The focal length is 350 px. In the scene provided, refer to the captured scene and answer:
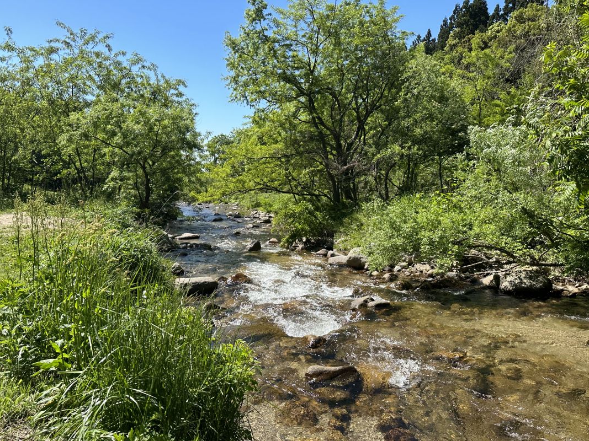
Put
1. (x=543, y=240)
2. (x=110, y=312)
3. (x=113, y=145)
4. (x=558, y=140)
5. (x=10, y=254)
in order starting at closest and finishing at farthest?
(x=110, y=312), (x=558, y=140), (x=10, y=254), (x=543, y=240), (x=113, y=145)

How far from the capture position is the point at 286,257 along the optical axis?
1541 cm

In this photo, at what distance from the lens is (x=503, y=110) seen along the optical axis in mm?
20261

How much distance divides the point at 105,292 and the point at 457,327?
22.7 feet

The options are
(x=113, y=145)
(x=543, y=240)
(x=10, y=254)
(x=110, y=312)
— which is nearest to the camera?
(x=110, y=312)

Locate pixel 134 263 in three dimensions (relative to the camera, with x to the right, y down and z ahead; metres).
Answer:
(-3.44, 0.93, 7.54)

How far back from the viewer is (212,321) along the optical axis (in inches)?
154

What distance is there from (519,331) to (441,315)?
5.24ft

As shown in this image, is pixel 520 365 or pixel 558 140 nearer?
pixel 558 140

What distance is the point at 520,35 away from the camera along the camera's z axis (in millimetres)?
24591

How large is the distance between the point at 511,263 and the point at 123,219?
38.5 feet

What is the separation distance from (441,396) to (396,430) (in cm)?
110

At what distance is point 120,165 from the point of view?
64.9ft

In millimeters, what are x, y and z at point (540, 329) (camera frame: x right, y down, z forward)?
(5184, 2293, 7225)

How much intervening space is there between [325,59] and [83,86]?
15.1 meters

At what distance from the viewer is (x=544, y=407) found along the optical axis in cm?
468

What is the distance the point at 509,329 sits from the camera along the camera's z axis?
7.29 m

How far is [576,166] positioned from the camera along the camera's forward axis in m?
4.88

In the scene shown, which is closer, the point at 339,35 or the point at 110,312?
the point at 110,312

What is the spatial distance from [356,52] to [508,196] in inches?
506

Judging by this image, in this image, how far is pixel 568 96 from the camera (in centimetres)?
594

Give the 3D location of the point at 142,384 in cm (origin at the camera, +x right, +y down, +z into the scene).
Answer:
(-122, 132, 281)
